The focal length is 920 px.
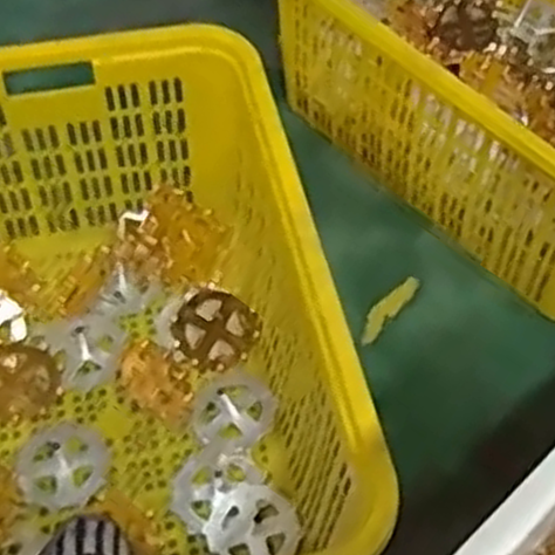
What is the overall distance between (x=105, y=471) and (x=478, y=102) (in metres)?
0.753

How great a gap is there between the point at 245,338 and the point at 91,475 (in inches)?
11.66

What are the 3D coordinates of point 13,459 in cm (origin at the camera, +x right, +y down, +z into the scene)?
(-38.2, 26.4, 139.1)

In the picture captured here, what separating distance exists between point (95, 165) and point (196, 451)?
1.577ft

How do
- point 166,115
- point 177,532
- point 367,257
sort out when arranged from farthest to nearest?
point 367,257 > point 166,115 > point 177,532

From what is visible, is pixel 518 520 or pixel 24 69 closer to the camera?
pixel 518 520

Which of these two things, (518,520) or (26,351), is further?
(26,351)

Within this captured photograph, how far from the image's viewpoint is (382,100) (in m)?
1.480

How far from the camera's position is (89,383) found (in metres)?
1.436

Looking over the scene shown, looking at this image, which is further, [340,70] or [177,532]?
[340,70]

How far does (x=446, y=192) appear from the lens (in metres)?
1.482

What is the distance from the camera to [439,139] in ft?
4.693

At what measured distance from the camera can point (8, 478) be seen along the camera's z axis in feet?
4.495

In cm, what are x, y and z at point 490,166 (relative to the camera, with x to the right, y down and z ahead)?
(32.4, -16.9, 137.8)

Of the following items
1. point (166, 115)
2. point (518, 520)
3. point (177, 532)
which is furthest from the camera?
point (166, 115)

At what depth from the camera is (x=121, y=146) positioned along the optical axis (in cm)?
146.9

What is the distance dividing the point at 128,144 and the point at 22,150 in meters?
0.157

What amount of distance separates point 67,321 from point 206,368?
0.748 ft

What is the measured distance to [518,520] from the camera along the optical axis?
403 mm

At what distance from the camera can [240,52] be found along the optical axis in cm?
131.0

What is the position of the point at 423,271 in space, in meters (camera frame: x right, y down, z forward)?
(0.247, -0.011, 1.544)

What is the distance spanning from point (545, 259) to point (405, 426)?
0.356 metres

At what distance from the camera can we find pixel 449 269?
152.3 cm
